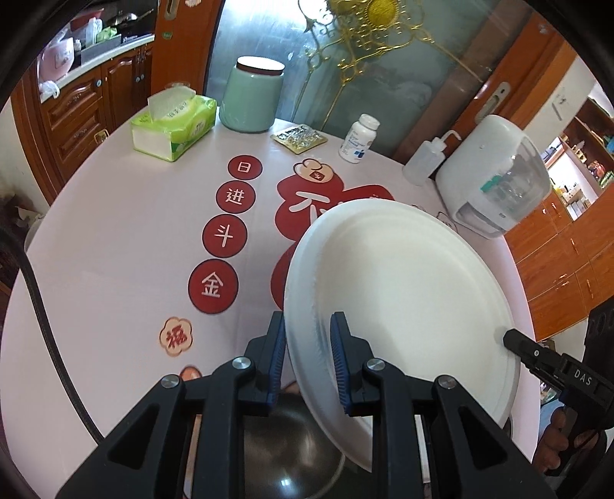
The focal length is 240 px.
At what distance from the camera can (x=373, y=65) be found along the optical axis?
0.36m

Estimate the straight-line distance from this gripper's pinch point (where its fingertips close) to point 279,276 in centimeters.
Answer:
14.8

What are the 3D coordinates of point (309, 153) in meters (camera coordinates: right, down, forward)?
(0.008, -0.205, 0.420)

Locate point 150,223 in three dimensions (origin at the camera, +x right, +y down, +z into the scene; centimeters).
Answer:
(-19.5, -4.6, 24.8)

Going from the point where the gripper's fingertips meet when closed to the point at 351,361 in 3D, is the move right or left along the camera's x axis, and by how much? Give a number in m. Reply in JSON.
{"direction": "right", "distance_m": 0.017}

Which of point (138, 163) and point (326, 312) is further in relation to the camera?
point (138, 163)

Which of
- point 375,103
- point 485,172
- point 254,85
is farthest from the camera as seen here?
point 375,103

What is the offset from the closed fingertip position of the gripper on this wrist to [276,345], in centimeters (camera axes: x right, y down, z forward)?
(-1.1, -0.1, -4.0)

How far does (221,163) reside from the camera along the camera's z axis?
0.34 metres

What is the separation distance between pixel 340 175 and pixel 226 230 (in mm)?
245

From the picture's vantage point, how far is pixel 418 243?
0.19 meters

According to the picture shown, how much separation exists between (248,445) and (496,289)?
0.27 metres

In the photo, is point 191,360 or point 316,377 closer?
point 316,377

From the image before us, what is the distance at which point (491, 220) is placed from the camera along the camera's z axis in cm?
44.5

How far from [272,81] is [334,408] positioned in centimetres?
44.3

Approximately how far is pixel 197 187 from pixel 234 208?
0.221ft

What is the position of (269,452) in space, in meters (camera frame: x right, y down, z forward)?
(-0.030, 0.161, 0.148)

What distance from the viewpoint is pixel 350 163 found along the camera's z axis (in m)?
0.45

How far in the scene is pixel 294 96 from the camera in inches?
17.36

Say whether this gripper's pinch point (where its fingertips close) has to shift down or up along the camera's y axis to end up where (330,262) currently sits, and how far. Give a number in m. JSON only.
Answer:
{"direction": "up", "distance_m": 0.033}

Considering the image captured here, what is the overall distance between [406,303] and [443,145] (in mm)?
450

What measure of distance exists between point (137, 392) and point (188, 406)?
175 millimetres

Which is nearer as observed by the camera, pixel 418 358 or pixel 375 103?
pixel 418 358

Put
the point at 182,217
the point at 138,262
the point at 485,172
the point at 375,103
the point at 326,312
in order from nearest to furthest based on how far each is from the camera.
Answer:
the point at 326,312, the point at 138,262, the point at 182,217, the point at 485,172, the point at 375,103

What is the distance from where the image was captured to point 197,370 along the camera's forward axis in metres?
0.19

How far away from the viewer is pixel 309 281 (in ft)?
0.42

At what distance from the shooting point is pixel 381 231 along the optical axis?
0.585 feet
